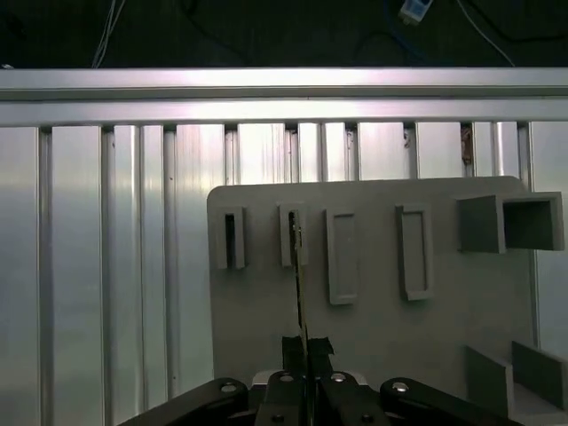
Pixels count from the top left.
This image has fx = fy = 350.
**Question:** The spot at pixel <546, 56> or the open grey box near <510, 223>: which one is farther away from the camera? Tell me briefly.
**Answer:** Looks like the spot at pixel <546, 56>.

**Question:** Quick one: depth of the spot at pixel <78, 97>? A rough figure will do. Tell me briefly.
**Answer:** That's 232 millimeters.

**Question:** For this image, determine the depth of the spot at pixel <113, 136>. A rough figure will do. Tell me briefly.
**Answer:** 231 millimeters.

**Question:** depth of the slot block near <293, 232>
A rough figure will do. Tell me briefly.
**Answer:** I'd say 202 millimeters.

